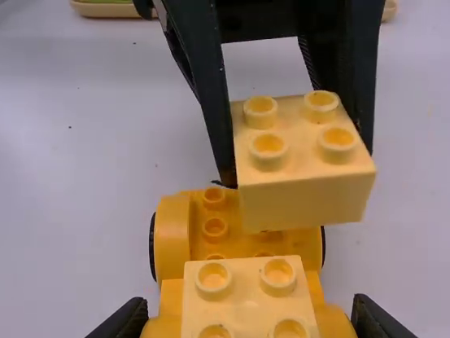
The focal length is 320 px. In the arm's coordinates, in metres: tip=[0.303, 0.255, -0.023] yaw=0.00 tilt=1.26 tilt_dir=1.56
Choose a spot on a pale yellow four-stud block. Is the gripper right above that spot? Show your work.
Pale yellow four-stud block: pixel (248, 325)
Going straight down, the gripper lands at: (249, 316)
Gap right in the picture ≈ -0.001 m
Gap up in the picture ≈ -0.012 m
Picture right, in the arm's axes = (cos(yaw), sin(yaw)) = (cos(0.00), sin(0.00)) = (1.000, 0.000)
Picture up, in the arm's axes = (-sin(yaw), cos(yaw)) = (0.000, 1.000)
Move = gap right × picture right + gap up × picture up = -0.001 × (1.000, 0.000) + (-0.012) × (0.000, 1.000) = (-0.001, -0.012) m
New position = tip + move = (0.303, 0.255) + (-0.001, -0.012) = (0.302, 0.243) m
Distance to move = √((-0.001)² + (-0.012)²) = 0.012 m
Lined up (within 0.02 m)? 0.012 < 0.02, so yes
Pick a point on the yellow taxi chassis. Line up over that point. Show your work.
Yellow taxi chassis: pixel (173, 236)
Going straight down, the gripper lands at: (249, 316)
Gap right in the picture ≈ -0.024 m
Gap up in the picture ≈ 0.020 m
Picture right, in the arm's axes = (cos(yaw), sin(yaw)) = (cos(0.00), sin(0.00)) = (1.000, 0.000)
Picture up, in the arm's axes = (-sin(yaw), cos(yaw)) = (0.000, 1.000)
Move = gap right × picture right + gap up × picture up = -0.024 × (1.000, 0.000) + 0.020 × (0.000, 1.000) = (-0.024, 0.020) m
New position = tip + move = (0.303, 0.255) + (-0.024, 0.020) = (0.279, 0.275) m
Distance to move = √((-0.024)² + 0.020²) = 0.031 m
Already lined up (within 0.02 m)? 0.031 ≥ 0.02, so no
